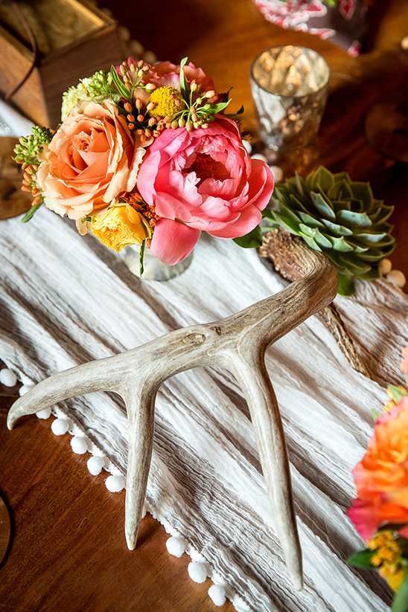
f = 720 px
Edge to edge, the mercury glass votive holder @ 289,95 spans 3 inches.
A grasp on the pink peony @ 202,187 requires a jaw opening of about 4 inches.
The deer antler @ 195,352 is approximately 7 inches in width.
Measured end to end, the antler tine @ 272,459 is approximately 6 inches.
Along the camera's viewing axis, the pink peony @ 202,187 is 18 inches out.
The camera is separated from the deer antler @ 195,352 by 19 inches.
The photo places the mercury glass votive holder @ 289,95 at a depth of 25 inches.
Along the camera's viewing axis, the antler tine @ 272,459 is 17 inches out.
